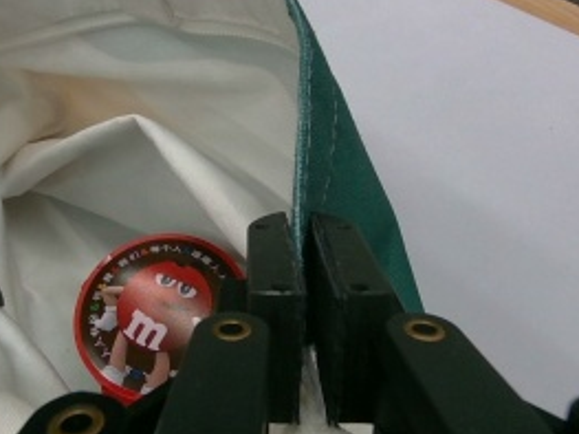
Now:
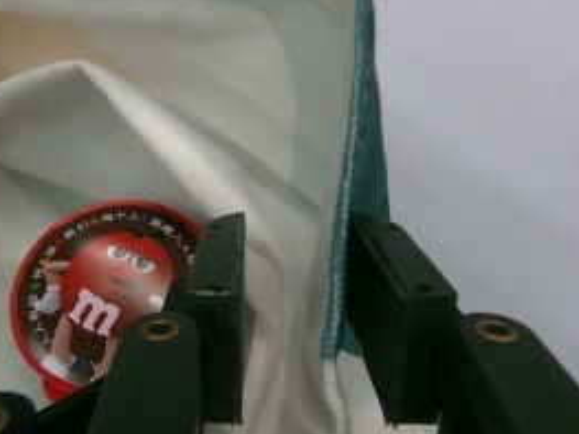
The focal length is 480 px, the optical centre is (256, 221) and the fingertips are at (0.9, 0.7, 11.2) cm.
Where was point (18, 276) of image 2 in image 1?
[80, 298]
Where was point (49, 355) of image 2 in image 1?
[108, 366]
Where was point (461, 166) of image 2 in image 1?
[459, 198]
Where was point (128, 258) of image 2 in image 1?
[173, 285]
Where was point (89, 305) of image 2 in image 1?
[141, 324]
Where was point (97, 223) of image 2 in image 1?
[146, 254]
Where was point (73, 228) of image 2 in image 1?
[126, 257]
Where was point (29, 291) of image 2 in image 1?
[90, 311]
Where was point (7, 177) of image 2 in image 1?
[63, 214]
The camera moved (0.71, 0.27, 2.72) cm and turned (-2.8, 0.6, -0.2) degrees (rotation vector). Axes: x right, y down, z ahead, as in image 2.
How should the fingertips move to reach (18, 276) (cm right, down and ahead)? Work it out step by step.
Same point in image 1: (80, 298)
Lens distortion: small
Without the rotation = (80, 298) rotated by (2.8, -0.6, 0.2) degrees = (75, 274)
Shift in x = 75 - 18 = 57 px
Pixels from centre = 75 - 256 = -181 px
Depth = (focal length * move right - pixels from centre * move ahead) / shift = (480 * 0.71 - (-181) * 2.72) / 57 = (340.8 - (-492.32)) / 57 = 833.12 / 57 = 14.6 cm
Right of the camera = (x - centre x) * depth / focal length = (18 - 256) * 14.6 / 480 = -7.2 cm
Down from the camera = (y - centre y) * depth / focal length = (276 - 221) * 14.6 / 480 = 1.7 cm
Offset = (right, down, depth) - fingertips = (-7.2, 1.7, 14.6) - (0.9, 0.7, 11.2) = (-8.1, 1.0, 3.4) cm
Between the fingers? no
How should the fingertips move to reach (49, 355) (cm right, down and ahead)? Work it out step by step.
Same point in image 1: (108, 366)
Lens distortion: small
Without the rotation = (108, 366) rotated by (2.8, -0.6, 0.2) degrees = (104, 341)
Shift in x = 104 - 49 = 55 px
Pixels from centre = 104 - 256 = -152 px
Depth = (focal length * move right - pixels from centre * move ahead) / shift = (480 * 0.71 - (-152) * 2.72) / 55 = (340.8 - (-413.44)) / 55 = 754.24 / 55 = 13.7 cm
Right of the camera = (x - centre x) * depth / focal length = (49 - 256) * 13.7 / 480 = -5.9 cm
Down from the camera = (y - centre y) * depth / focal length = (355 - 221) * 13.7 / 480 = 3.8 cm
Offset = (right, down, depth) - fingertips = (-5.9, 3.8, 13.7) - (0.9, 0.7, 11.2) = (-6.8, 3.1, 2.5) cm
Between the fingers? no
